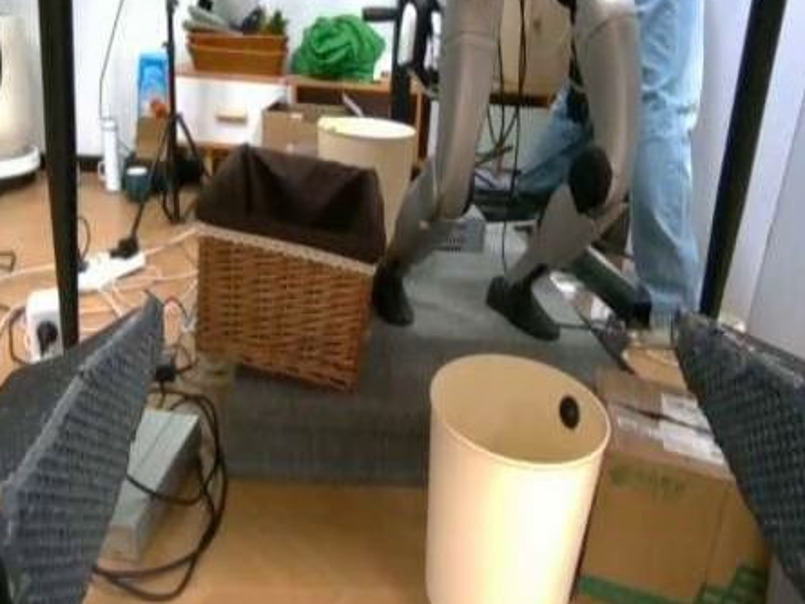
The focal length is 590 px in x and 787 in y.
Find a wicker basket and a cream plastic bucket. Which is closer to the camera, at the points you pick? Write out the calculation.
Wicker basket: at (283, 307), depth ≈ 102.1 cm
Cream plastic bucket: at (514, 470), depth ≈ 66.1 cm
Depths: 66.1 < 102.1
Closer: cream plastic bucket
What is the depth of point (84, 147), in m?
2.652
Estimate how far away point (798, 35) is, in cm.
145.6
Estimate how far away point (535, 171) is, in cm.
210.2
